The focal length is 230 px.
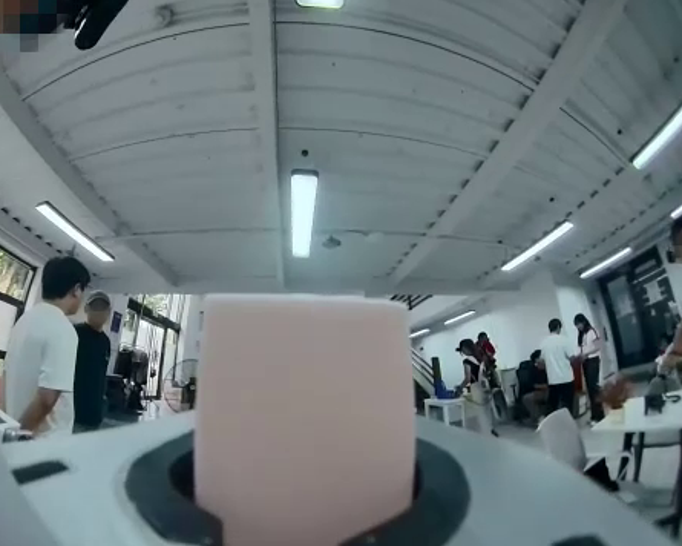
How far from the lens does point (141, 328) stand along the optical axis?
4246 millimetres

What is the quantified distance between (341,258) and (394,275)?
3.494ft

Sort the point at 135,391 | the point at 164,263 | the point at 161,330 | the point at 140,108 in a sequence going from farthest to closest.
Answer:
the point at 161,330 > the point at 135,391 > the point at 164,263 > the point at 140,108

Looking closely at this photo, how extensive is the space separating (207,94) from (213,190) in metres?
0.937

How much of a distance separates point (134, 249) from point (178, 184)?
1329 millimetres

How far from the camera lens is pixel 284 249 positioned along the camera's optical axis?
2846mm

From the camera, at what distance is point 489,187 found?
2027 mm

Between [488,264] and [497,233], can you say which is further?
[488,264]

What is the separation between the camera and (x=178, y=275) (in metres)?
3.328

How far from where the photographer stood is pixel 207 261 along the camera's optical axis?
120.56 inches

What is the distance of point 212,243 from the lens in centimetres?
268.7

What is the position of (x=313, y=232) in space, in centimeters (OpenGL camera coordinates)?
(-32.8, 49.6, -277.8)

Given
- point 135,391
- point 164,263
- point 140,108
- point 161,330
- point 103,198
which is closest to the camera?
point 140,108

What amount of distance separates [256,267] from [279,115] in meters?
2.382

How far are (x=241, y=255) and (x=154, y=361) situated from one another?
4216 millimetres

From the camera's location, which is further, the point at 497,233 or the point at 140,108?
the point at 497,233

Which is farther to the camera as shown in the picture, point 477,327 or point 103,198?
point 477,327

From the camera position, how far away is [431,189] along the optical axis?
7.508 feet

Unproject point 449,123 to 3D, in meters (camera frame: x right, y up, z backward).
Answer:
(0.875, 1.160, -1.621)

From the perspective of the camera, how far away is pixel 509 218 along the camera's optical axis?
8.985 feet

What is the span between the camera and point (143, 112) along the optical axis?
3.597 ft

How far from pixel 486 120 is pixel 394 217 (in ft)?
4.386

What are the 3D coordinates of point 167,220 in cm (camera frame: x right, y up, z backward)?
(-191.1, 63.6, -213.9)
